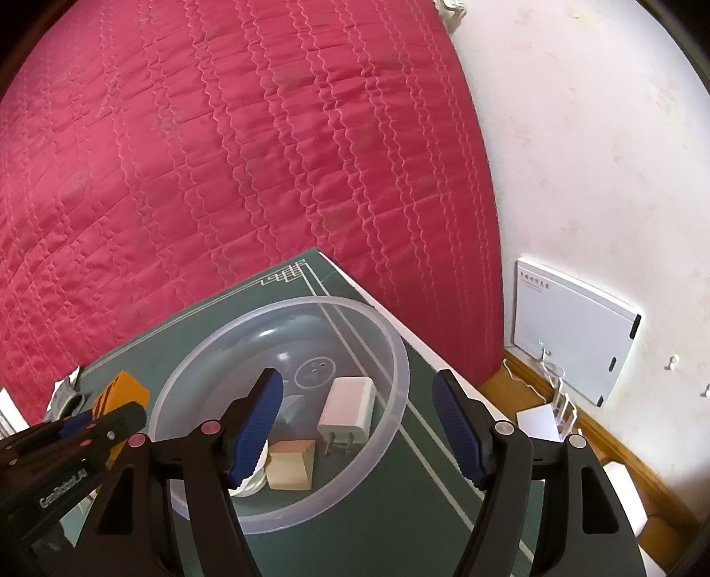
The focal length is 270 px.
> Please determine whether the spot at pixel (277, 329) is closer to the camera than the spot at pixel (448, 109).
yes
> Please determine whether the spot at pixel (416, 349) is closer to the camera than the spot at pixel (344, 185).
yes
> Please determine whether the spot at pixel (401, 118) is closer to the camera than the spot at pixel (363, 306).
no
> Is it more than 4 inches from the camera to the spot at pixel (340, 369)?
yes
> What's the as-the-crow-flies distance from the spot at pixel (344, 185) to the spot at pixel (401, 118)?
7.6 inches
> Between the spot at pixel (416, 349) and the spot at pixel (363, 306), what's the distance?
2.2 inches
